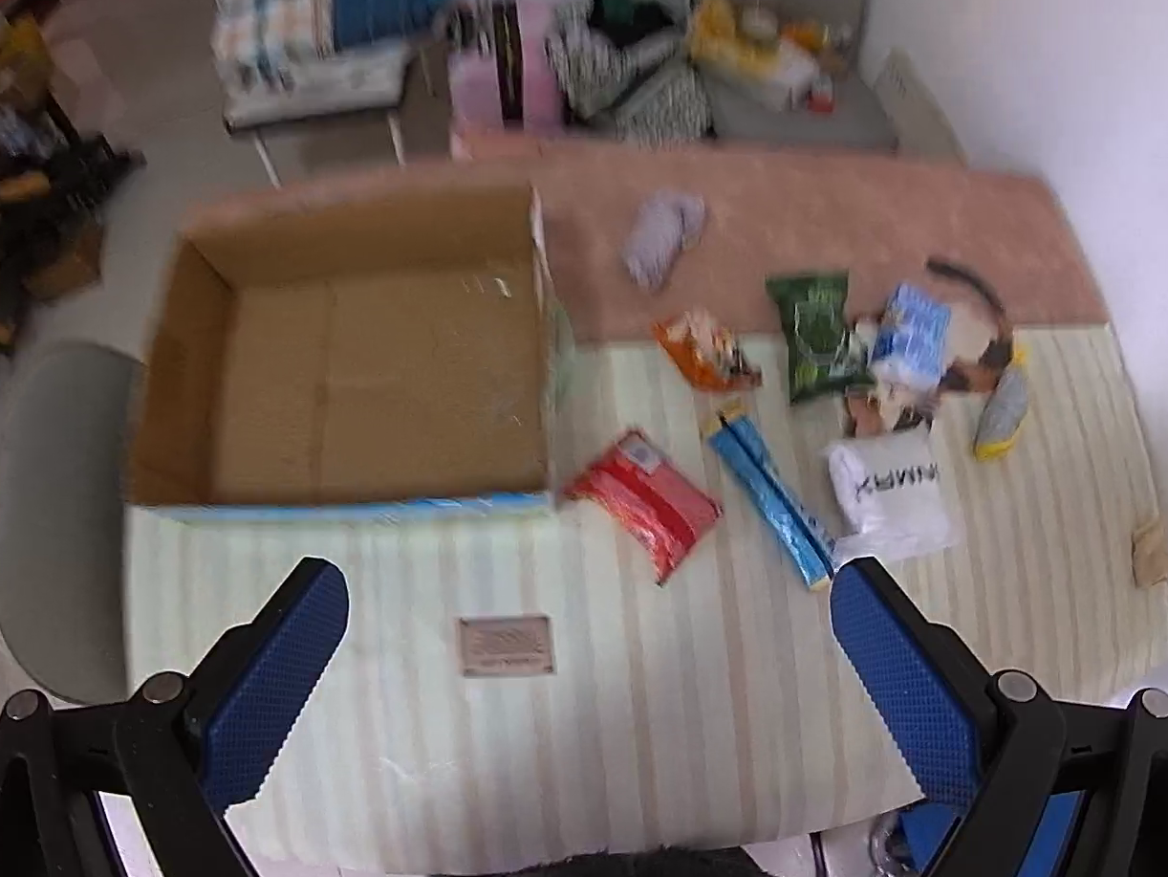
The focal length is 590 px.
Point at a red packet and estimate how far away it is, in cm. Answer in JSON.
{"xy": [647, 505], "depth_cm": 43.9}
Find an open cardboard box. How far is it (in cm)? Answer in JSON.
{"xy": [356, 351], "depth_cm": 50.0}
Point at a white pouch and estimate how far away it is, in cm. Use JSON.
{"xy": [891, 495], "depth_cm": 43.1}
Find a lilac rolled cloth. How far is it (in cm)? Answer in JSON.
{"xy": [661, 236], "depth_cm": 51.8}
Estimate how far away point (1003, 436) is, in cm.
47.5
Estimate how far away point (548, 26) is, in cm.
100.8
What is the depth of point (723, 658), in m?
0.432
